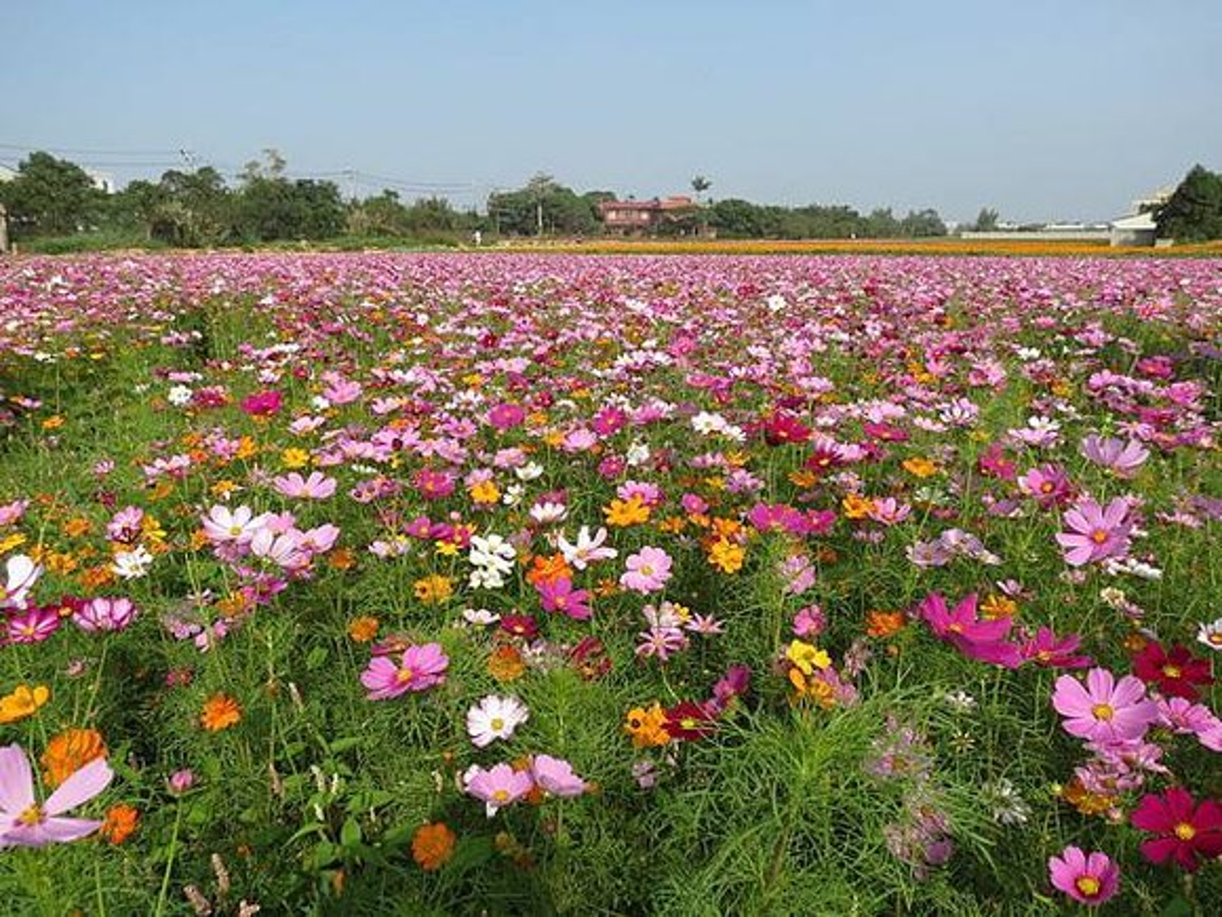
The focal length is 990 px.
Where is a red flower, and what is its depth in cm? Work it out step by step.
Location: (1172, 671)
Edge pixels: (1134, 656), (1212, 681)
Size in the image = √((1212 − 1134)² + (681 − 656)²) = 82 px
True size ≈ 6.1 cm
Depth = focal length × true size / size in the image = 990 × 6.1 / 82 = 73.6 cm
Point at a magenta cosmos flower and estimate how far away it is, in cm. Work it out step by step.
Location: (1105, 707)
Edge pixels: (1052, 696), (1157, 717)
Size in the image = √((1157 − 1052)² + (717 − 696)²) = 107 px
True size ≈ 7.7 cm
Depth = focal length × true size / size in the image = 990 × 7.7 / 107 = 71.2 cm
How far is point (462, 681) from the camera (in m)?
0.861
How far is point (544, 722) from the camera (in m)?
0.797
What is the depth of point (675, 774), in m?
0.840
